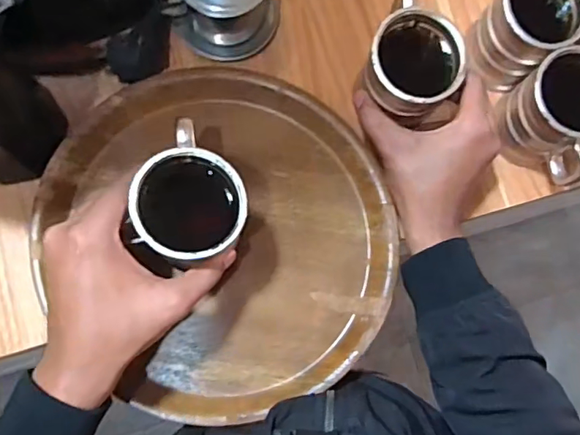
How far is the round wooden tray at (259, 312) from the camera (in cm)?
44.4
